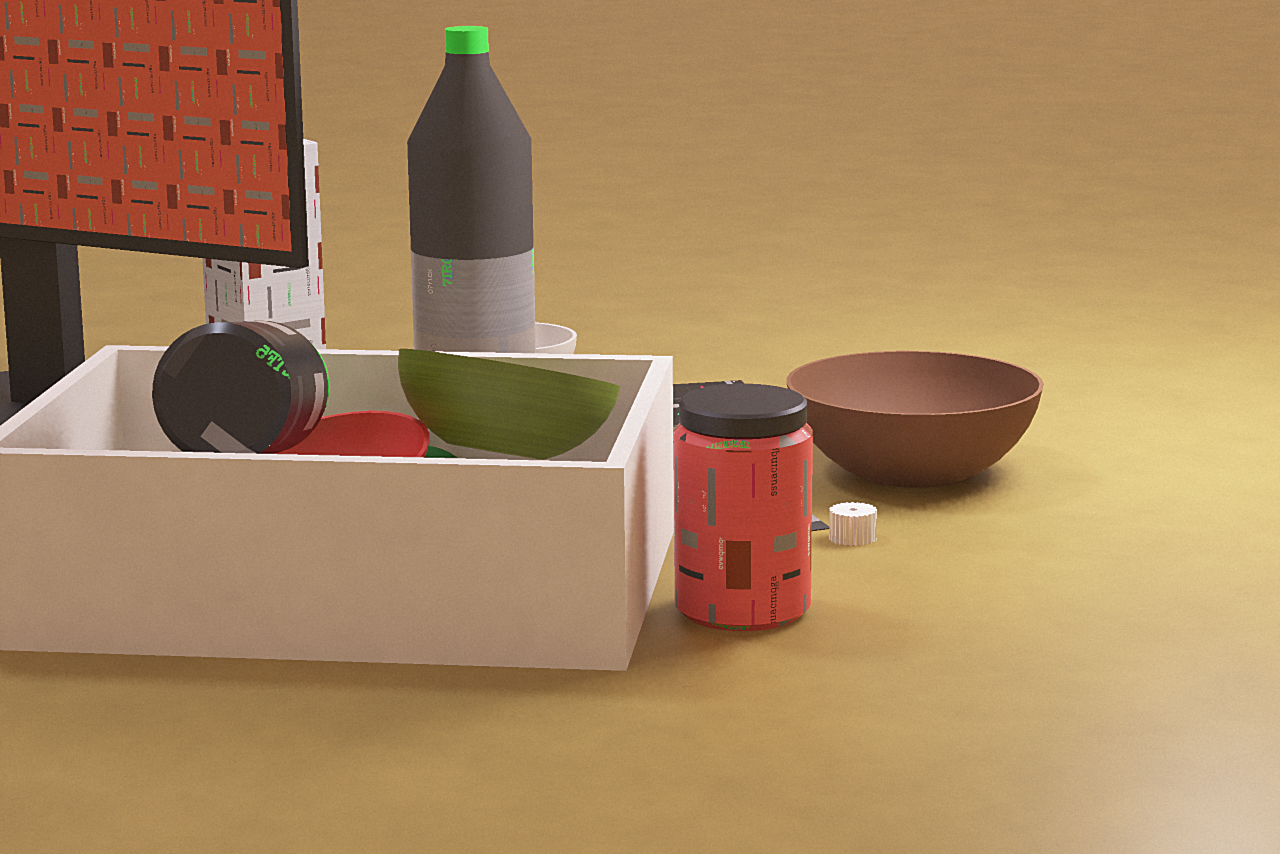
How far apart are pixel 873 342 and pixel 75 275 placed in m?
0.677

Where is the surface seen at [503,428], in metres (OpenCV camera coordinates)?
(-0.083, 0.001, 1.590)

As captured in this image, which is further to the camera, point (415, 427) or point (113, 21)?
point (113, 21)

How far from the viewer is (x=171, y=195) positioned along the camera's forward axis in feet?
6.287

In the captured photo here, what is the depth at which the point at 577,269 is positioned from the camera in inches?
100.45

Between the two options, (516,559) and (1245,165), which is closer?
(516,559)

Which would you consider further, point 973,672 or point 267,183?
point 267,183

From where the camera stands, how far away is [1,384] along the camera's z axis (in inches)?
82.65

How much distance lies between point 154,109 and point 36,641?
0.513 m

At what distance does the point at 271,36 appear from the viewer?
72.57 inches

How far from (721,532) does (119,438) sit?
0.452m

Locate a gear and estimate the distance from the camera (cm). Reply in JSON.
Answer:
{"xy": [853, 524], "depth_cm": 170.9}

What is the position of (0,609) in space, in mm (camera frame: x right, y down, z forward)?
(-372, 106, 1531)

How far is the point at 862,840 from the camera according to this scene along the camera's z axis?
4.168 ft

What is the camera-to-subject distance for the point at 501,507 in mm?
1478

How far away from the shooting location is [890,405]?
193.6 cm

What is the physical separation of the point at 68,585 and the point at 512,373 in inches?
11.32

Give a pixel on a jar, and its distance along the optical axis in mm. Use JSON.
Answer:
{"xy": [240, 388], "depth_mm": 1532}

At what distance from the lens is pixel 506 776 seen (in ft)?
4.430
